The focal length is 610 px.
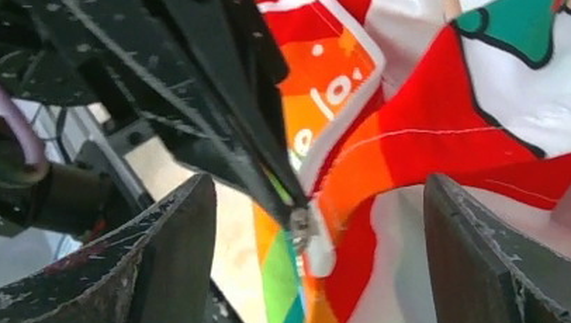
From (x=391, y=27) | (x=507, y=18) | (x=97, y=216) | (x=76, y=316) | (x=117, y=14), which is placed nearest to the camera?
(x=76, y=316)

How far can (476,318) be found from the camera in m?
0.098

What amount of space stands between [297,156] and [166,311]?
27.5cm

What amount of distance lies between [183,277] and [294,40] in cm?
31.0

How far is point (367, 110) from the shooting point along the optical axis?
34.5 centimetres

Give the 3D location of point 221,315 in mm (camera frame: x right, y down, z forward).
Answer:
(-43, 105, 435)

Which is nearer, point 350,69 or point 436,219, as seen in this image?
point 436,219

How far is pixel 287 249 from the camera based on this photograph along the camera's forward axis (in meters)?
0.380

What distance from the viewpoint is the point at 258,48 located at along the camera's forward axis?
24.5 cm

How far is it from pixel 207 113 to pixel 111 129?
2.80 inches

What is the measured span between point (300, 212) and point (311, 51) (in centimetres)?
22.0

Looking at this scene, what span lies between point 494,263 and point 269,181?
0.108 m

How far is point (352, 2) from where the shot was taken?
0.395m

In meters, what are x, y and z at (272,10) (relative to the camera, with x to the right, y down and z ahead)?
(-0.009, -0.110, 0.437)

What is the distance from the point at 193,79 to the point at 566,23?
0.160 metres

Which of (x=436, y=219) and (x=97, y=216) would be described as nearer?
(x=436, y=219)

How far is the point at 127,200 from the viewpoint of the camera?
1.906 ft

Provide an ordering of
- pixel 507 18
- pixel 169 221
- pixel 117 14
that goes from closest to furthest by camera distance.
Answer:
pixel 169 221 → pixel 117 14 → pixel 507 18

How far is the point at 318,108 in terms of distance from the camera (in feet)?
1.225

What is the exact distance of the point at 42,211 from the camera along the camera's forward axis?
0.560 meters

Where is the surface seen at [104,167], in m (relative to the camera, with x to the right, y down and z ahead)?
(-0.179, 0.005, 0.628)

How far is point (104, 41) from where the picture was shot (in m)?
0.196

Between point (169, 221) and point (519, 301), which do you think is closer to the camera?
point (519, 301)
